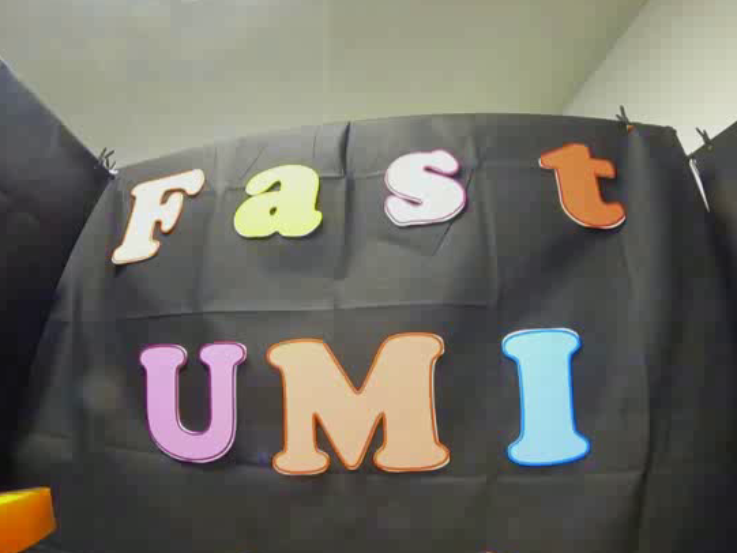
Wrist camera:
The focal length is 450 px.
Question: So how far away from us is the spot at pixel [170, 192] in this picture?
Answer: around 125.0 cm

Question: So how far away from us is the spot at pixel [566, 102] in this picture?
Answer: around 245.4 cm

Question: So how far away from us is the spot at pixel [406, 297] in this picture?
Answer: around 98.3 cm

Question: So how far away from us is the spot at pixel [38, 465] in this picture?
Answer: around 89.6 cm

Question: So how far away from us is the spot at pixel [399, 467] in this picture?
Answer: around 80.9 cm

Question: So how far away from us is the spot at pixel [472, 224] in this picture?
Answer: around 105.2 cm

